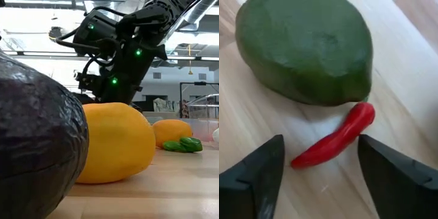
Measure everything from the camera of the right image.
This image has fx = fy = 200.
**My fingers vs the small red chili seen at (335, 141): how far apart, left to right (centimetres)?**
Looks like 0.6 centimetres to the right.

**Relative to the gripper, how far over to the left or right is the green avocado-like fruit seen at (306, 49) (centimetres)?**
0.9 centimetres to the left.

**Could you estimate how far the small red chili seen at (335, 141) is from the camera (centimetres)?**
The camera is 10.1 centimetres from the small red chili seen at (335, 141).

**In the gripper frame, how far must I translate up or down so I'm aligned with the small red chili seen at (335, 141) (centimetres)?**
Jog 0.5 centimetres up.

